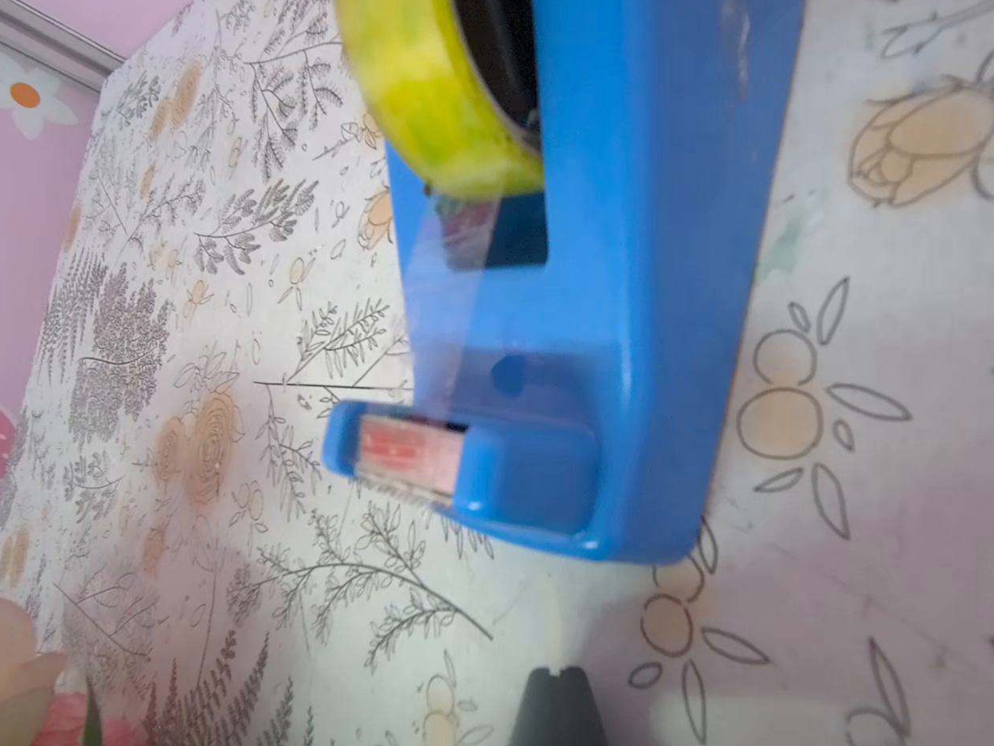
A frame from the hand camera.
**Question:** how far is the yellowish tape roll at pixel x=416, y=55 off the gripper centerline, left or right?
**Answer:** left: 1.8 cm

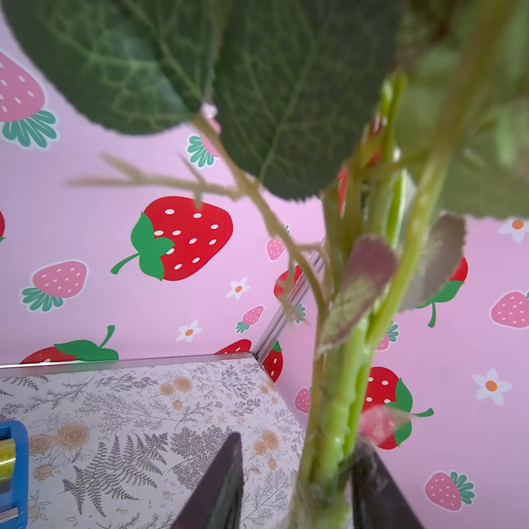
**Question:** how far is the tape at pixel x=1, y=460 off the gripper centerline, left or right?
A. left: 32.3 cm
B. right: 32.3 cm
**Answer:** A

